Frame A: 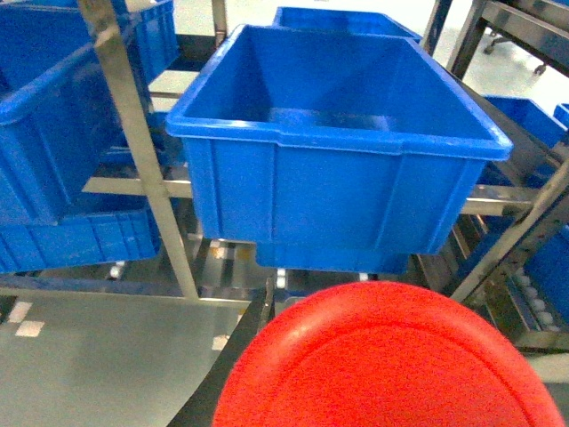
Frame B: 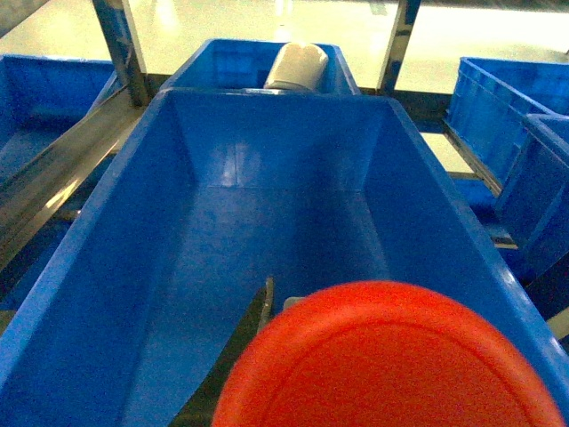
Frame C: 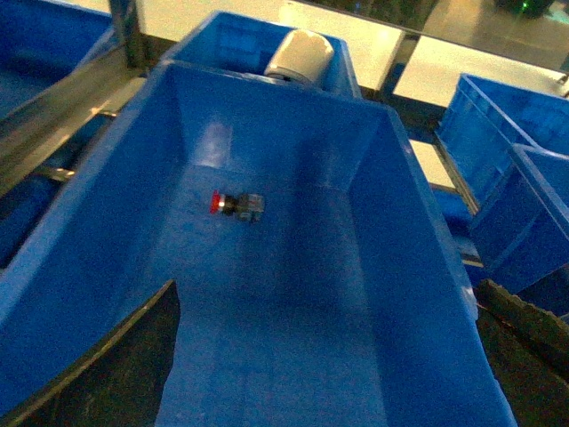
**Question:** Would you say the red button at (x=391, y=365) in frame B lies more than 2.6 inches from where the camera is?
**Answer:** Yes

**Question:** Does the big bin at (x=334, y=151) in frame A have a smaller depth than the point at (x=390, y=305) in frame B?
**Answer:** No

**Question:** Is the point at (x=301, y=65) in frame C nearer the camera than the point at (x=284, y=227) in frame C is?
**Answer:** No

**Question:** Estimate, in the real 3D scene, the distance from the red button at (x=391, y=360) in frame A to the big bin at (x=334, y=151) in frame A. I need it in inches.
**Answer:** About 11.9 inches

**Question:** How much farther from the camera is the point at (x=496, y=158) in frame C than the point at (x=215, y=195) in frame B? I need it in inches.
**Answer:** 4.4 inches

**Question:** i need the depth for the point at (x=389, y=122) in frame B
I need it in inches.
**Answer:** About 20.6 inches

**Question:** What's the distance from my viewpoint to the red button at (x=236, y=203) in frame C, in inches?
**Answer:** About 21.2 inches

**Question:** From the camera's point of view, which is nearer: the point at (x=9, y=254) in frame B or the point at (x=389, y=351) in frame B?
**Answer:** The point at (x=389, y=351) in frame B

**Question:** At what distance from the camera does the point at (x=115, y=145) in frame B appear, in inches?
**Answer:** About 30.9 inches

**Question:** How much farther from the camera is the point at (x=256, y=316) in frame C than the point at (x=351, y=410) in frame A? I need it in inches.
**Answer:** 14.2 inches

